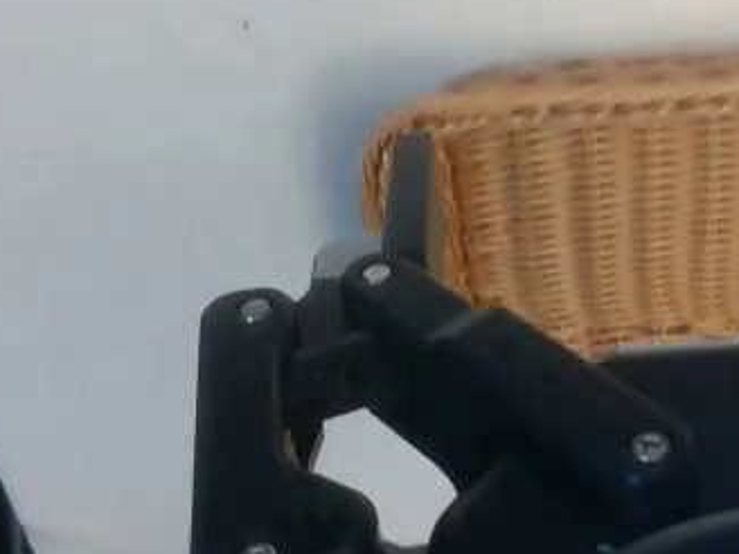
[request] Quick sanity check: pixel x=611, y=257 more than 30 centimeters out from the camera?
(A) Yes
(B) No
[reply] A
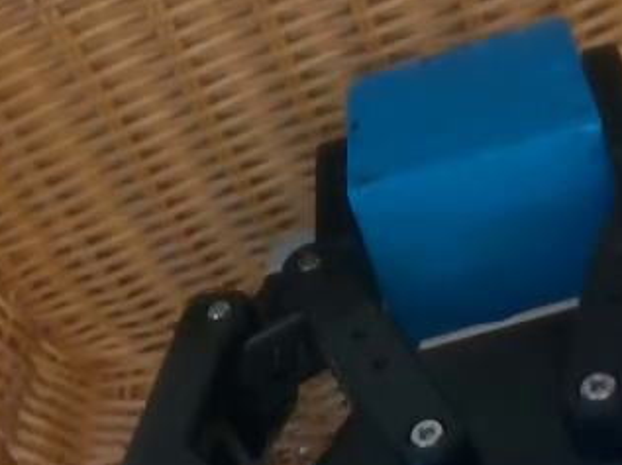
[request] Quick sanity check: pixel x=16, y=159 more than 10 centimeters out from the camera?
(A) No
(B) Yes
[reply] B
